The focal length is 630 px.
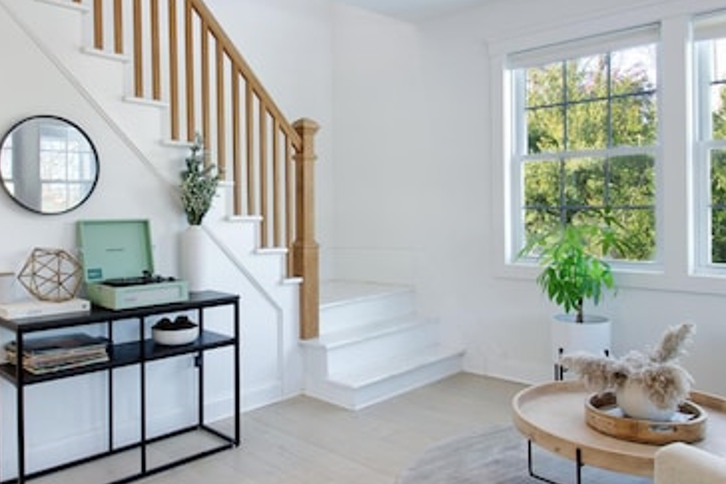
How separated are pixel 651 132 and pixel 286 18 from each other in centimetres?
296

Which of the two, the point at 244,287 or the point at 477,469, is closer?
the point at 477,469

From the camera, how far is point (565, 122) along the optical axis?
13.9ft

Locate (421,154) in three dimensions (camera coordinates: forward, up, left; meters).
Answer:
(4.85, 0.68, -0.43)

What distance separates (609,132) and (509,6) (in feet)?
3.52

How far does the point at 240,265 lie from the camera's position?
3.57 meters

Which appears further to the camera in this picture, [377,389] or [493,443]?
[377,389]

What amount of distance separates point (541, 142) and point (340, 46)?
2.09m

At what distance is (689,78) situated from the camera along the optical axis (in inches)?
145

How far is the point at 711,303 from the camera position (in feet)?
12.1

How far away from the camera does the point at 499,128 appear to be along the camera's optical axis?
4381 millimetres

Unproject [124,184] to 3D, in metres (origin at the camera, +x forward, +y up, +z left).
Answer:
(3.01, 0.29, 1.20)

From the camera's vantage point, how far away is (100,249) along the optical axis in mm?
2823

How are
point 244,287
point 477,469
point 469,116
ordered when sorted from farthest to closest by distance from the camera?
point 469,116, point 244,287, point 477,469

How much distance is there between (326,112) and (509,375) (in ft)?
8.81

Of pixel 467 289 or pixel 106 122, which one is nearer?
pixel 106 122

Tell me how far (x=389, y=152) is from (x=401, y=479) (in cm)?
290

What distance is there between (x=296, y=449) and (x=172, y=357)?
2.48 ft

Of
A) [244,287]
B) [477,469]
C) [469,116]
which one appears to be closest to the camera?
[477,469]

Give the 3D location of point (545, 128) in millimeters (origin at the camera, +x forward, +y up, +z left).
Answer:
(4346, 771, -1210)

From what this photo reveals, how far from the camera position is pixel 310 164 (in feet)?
13.1

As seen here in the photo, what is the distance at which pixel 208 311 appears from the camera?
3443 mm

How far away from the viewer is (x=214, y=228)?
11.2 feet
